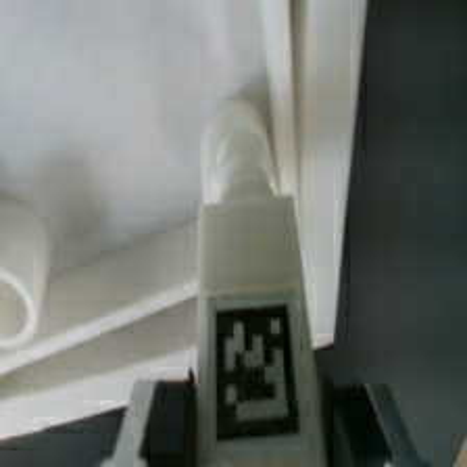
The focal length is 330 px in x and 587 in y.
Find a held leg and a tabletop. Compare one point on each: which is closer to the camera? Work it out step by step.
Held leg: pixel (255, 292), depth: about 8.9 cm
Tabletop: pixel (126, 126), depth: about 15.5 cm
Comparison: 8.9 < 15.5
Closer: held leg
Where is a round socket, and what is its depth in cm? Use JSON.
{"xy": [240, 151], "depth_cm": 11.5}
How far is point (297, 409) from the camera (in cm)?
7.8
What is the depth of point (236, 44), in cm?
14.6
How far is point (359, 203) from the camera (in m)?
0.193
